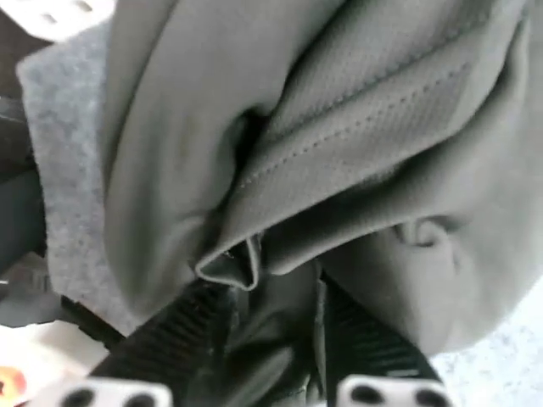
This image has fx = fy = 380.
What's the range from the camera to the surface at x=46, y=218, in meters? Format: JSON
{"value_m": 0.138}
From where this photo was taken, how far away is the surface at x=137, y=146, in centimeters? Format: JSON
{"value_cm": 10.5}
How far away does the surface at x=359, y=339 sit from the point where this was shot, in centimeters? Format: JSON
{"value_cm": 8.7}
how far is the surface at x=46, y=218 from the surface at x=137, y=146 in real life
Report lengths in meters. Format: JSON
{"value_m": 0.059}
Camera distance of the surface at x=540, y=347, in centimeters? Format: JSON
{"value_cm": 15.7}
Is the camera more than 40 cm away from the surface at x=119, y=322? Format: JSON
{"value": false}
